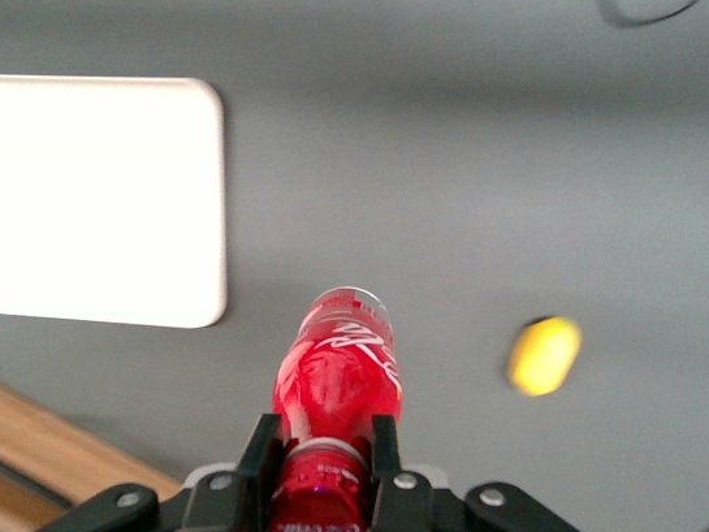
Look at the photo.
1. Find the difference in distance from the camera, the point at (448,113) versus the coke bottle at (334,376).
32.6cm.
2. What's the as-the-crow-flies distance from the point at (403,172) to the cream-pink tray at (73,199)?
35.6cm.
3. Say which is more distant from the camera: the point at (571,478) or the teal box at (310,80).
Teal box not visible.
